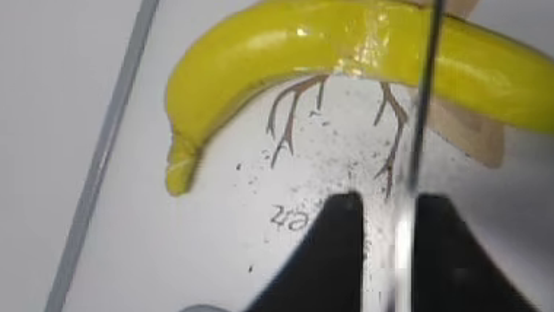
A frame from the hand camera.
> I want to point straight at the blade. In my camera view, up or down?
The gripper should go down.
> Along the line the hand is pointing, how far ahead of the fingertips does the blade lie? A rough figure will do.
15 centimeters more.
